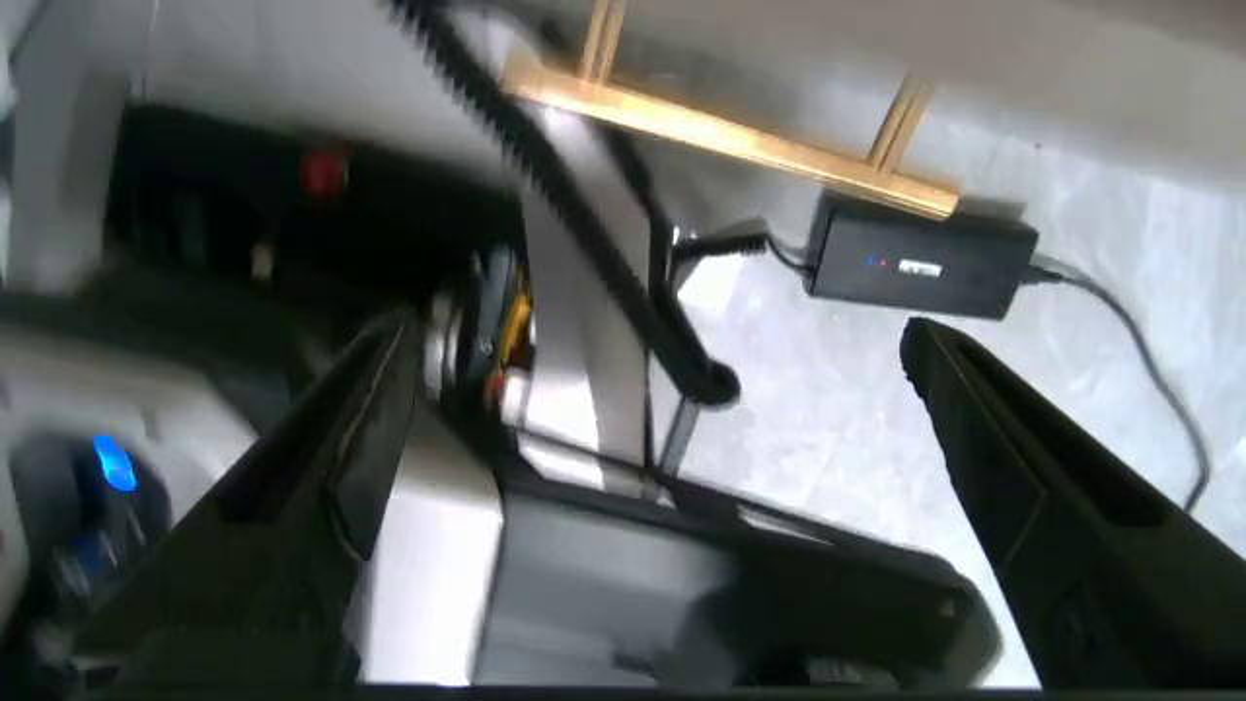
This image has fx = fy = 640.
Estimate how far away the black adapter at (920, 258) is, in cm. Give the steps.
True size ≈ 24.5 cm
Endpoints: (809, 243), (1029, 274)
Apparent size = √((1029 − 809)² + (274 − 243)²) = 222 px
Depth = focal length × true size / apparent size = 640 × 24.5 / 222 = 70.6 cm
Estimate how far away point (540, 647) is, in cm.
28.2
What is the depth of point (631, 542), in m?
0.262
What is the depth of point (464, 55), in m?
0.367
